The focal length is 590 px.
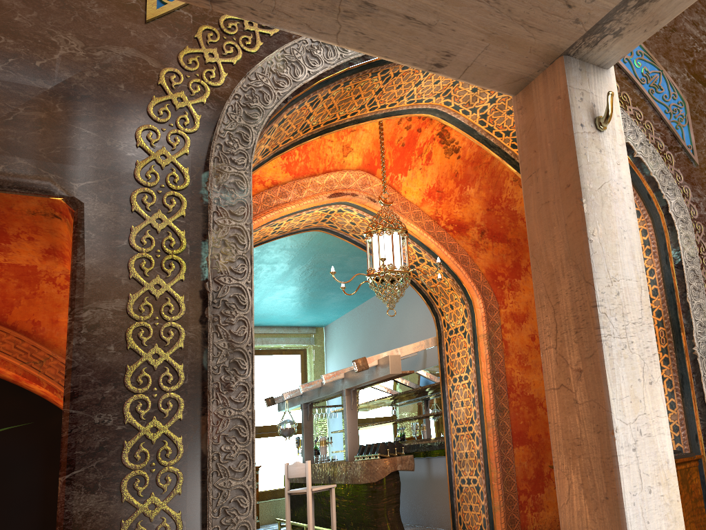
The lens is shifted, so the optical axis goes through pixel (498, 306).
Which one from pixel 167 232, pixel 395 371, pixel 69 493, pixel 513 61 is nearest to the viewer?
pixel 513 61

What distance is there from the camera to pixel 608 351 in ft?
5.01

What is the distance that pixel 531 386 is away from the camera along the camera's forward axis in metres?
8.10

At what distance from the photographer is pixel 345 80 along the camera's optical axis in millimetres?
3969

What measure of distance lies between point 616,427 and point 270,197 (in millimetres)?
6026

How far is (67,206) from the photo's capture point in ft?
9.13

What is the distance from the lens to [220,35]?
336 centimetres

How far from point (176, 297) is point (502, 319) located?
5.44m

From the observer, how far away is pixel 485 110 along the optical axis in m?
5.36

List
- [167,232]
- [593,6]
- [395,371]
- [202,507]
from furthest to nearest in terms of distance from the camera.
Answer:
[395,371] → [167,232] → [202,507] → [593,6]

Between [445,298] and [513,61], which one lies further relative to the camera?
[445,298]

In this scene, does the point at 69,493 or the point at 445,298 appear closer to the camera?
the point at 69,493

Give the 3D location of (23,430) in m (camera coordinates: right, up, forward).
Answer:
(-4.46, -1.17, 5.58)

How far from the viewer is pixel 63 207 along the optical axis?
2.81 meters

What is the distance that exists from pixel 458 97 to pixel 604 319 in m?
4.21

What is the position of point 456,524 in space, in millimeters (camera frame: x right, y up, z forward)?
(-479, -2985, 8086)

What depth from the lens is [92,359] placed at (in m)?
2.67

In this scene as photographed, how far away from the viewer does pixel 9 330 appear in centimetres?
505

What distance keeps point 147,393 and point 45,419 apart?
13.3ft

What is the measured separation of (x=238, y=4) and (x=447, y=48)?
527mm

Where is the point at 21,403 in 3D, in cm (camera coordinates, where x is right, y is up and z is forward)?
(-451, -92, 562)

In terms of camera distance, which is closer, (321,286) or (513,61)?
(513,61)

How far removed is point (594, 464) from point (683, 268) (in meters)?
3.98
